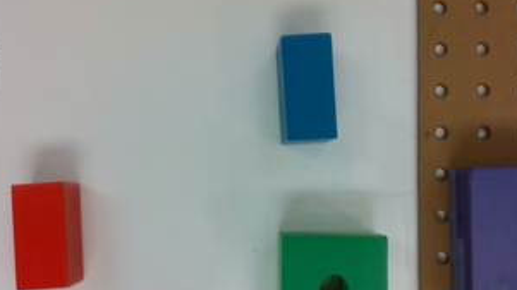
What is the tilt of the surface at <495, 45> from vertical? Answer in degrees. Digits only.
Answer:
89
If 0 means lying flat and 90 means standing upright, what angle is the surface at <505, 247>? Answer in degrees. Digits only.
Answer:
3
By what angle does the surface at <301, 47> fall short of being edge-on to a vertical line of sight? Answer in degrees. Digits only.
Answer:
89
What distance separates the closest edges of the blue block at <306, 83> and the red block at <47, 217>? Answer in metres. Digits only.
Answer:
0.124
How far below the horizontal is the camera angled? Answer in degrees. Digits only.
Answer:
85
